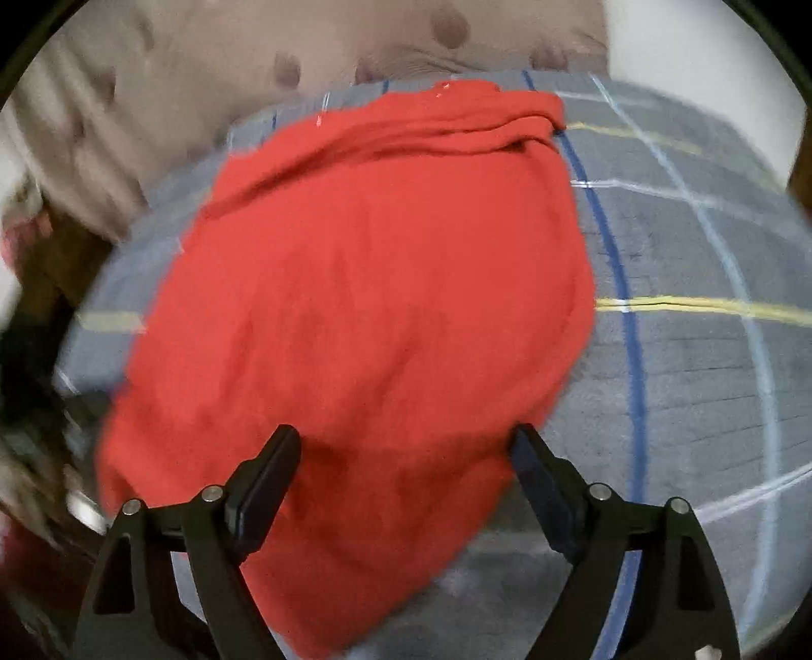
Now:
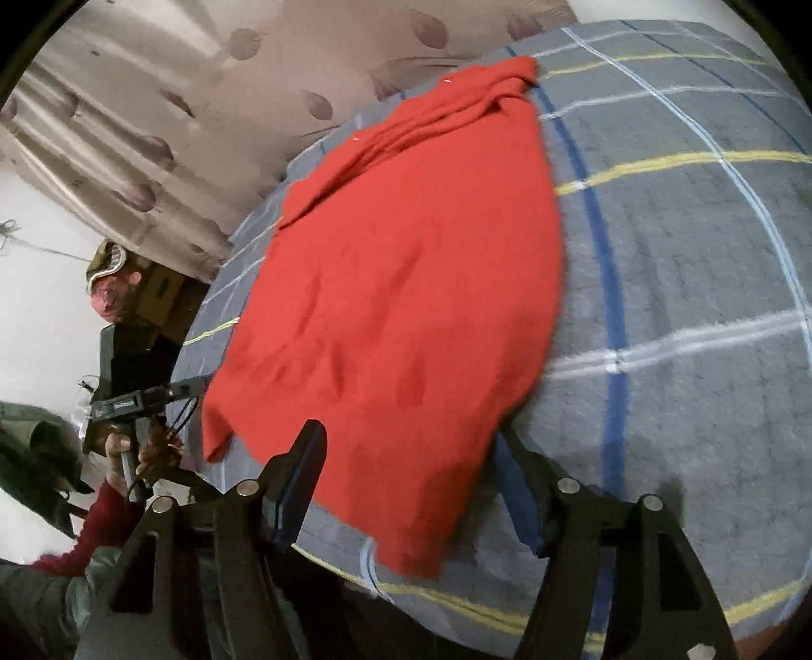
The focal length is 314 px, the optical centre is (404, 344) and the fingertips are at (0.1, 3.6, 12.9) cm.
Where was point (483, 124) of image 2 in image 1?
[500, 162]
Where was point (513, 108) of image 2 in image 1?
[541, 157]
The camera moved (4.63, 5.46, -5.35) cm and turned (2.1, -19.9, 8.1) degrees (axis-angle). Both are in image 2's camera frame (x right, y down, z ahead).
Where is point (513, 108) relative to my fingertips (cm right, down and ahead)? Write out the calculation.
In image 1: (541, 157)
Lens distortion: significant, but it mostly cancels in the depth
With the camera's turn undone = (541, 157) rotated by (-2.1, 19.9, -8.1) degrees = (658, 101)
Parallax in x = 658 - 513 = 145 px
Pixels from centre = 658 - 404 = 254 px
Depth = (focal length × move right - pixels from centre × move ahead) / parallax = (314 × 4.63 - 254 × (-5.35)) / 145 = (1453.82 - (-1358.9)) / 145 = 2812.72 / 145 = 19.4 cm
Right of the camera ≈ 9.0 cm
Down from the camera ≈ -19.6 cm
From the fingertips = (right, down, depth) - fingertips = (9.0, -19.6, 19.4) - (0.1, 3.6, 12.9) = (8.9, -23.2, 6.5) cm
Between the fingers? no
